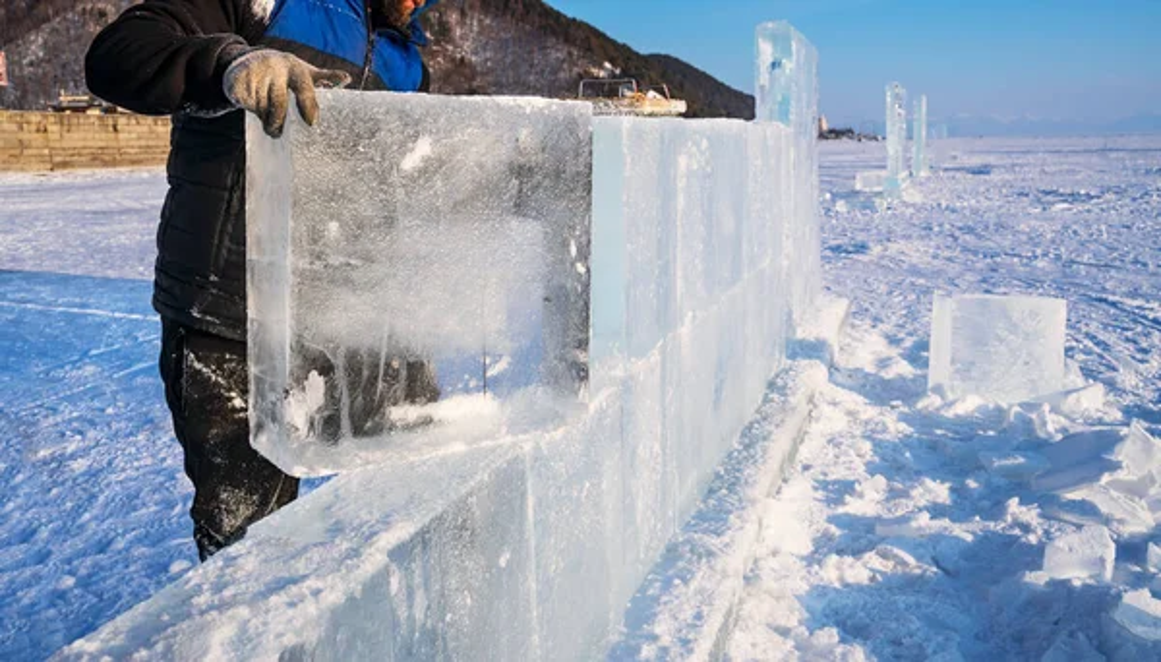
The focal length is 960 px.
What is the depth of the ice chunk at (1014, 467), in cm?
324.5
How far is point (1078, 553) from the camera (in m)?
2.365
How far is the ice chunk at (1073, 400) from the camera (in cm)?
405.9
